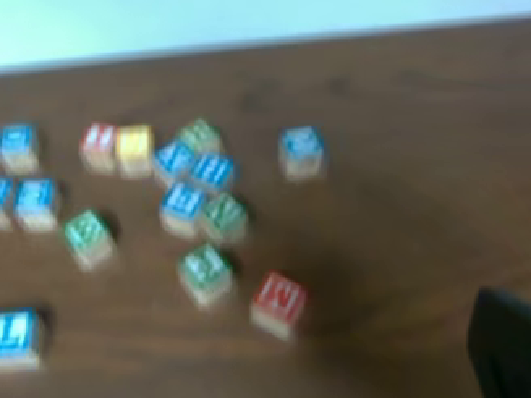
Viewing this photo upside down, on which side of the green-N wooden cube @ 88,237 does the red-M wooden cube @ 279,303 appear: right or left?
left
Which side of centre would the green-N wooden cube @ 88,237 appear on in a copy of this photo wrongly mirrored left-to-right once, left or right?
right
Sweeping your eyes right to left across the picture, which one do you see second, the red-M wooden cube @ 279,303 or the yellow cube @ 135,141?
the yellow cube
